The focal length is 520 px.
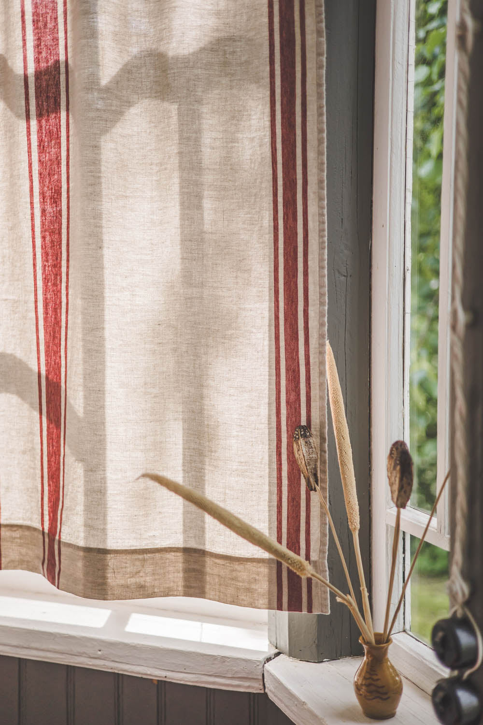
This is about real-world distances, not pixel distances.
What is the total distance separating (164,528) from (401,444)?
49 centimetres

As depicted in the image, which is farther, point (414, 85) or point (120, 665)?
point (120, 665)

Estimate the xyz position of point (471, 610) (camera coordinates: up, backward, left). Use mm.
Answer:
(-196, -411, -182)

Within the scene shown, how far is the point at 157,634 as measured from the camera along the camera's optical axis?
3.60 feet

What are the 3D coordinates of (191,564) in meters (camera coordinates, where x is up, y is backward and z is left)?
(-0.37, -0.95, 0.09)

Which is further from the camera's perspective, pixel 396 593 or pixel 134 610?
pixel 134 610

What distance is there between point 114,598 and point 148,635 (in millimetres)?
219

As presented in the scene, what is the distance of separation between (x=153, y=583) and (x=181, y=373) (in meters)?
0.39

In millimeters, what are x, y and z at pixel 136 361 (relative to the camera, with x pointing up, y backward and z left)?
(1, -963, 195)

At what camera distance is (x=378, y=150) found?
0.93 meters

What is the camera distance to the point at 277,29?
0.86m

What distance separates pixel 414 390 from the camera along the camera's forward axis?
2.99 feet

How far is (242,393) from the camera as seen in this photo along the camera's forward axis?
0.92 metres

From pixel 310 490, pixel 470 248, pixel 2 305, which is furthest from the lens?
pixel 2 305

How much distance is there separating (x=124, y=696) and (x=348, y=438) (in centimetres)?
79

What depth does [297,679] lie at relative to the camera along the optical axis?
91 cm

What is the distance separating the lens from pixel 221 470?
3.06 ft

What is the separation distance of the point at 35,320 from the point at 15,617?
0.69m

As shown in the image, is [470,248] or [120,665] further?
[120,665]

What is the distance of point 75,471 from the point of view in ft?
3.17

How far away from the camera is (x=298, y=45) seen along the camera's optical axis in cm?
86

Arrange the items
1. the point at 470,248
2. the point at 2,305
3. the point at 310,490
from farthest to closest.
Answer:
the point at 2,305 → the point at 310,490 → the point at 470,248

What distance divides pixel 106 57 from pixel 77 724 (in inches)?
53.4
